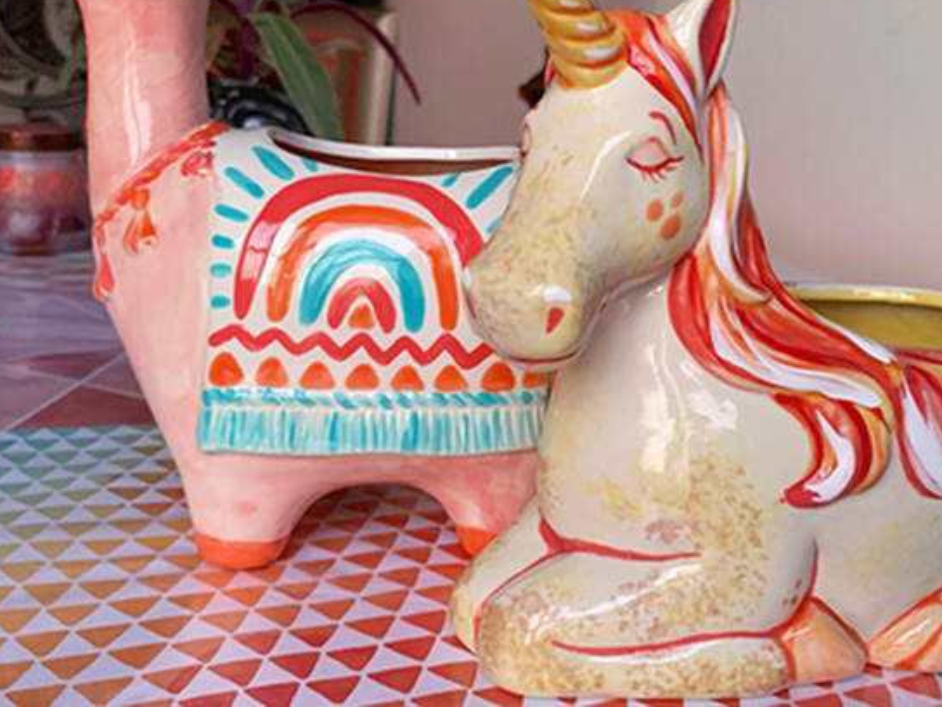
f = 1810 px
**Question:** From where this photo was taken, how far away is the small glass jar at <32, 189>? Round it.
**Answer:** Roughly 1.11 m from the viewpoint.

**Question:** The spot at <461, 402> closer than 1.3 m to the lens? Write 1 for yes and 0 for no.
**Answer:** 1

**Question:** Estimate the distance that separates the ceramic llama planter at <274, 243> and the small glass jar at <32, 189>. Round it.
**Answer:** It comes to 0.55 m.

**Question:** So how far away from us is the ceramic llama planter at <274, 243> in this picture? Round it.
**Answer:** I'd say 0.61 m.

